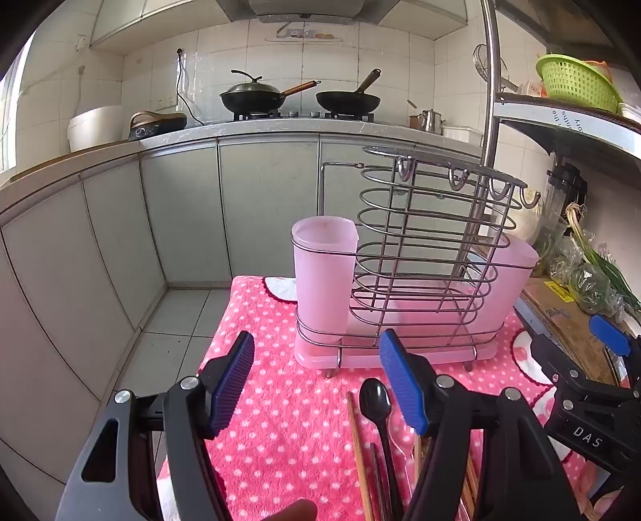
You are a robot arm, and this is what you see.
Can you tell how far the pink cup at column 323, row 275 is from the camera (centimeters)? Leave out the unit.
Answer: 21.4
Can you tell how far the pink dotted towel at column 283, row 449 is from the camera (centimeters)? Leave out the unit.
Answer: 19.2
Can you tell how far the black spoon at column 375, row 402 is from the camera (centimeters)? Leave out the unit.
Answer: 23.2
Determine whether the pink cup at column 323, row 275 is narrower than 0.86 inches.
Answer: no
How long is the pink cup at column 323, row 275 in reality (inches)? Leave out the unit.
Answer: 5.3
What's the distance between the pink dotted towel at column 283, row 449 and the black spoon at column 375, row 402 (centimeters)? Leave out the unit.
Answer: 10.7
